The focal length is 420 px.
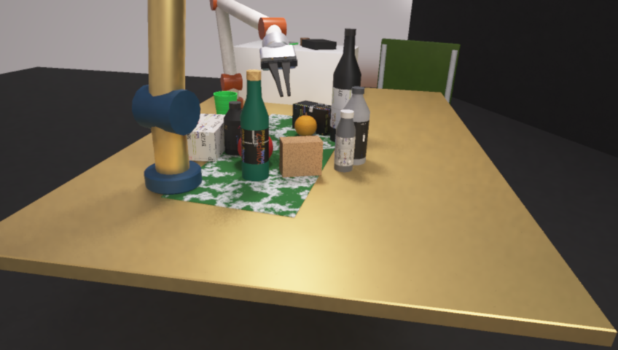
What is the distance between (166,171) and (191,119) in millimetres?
117

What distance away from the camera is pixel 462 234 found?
72.9 cm

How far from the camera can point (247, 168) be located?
2.928 ft

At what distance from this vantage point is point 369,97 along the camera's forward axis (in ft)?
5.71

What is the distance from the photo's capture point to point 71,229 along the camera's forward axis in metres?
0.70

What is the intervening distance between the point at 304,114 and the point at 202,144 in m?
0.36

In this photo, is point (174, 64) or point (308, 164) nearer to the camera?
point (174, 64)

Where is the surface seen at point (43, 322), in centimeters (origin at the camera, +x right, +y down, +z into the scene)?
(-89.8, 49.9, 140.6)

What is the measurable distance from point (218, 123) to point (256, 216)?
1.206 feet

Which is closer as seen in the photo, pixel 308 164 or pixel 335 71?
pixel 308 164

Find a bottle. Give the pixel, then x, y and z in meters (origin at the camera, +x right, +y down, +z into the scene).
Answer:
(344,79), at (0.093, -0.250, 1.093)

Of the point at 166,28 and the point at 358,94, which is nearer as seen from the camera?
the point at 166,28

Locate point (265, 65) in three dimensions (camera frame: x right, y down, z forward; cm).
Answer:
(-11.0, -27.7, 105.8)

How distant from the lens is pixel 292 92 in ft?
5.10

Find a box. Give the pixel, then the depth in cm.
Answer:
(300, 156), 91.5 cm

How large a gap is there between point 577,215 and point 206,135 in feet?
7.11

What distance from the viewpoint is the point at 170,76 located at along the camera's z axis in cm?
76.9

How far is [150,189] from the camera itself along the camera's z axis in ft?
2.73

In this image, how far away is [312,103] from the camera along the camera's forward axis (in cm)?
126.6
